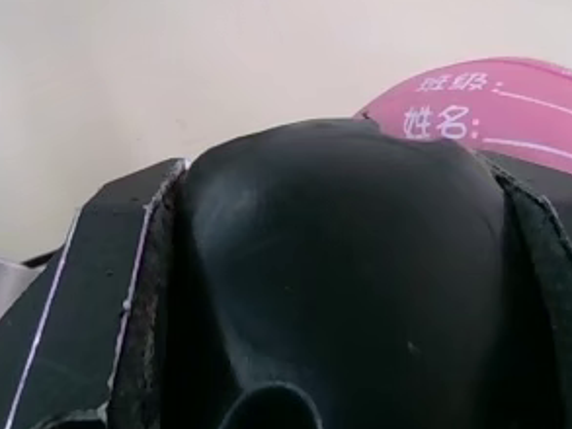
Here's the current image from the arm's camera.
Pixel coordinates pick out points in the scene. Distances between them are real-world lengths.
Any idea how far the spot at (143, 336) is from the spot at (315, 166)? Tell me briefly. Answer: It comes to 0.024 m.
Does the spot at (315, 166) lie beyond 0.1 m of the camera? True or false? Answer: false
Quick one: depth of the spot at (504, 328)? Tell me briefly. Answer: Maybe 0.072 m.
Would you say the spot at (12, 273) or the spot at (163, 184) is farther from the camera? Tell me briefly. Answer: The more distant is the spot at (12, 273).
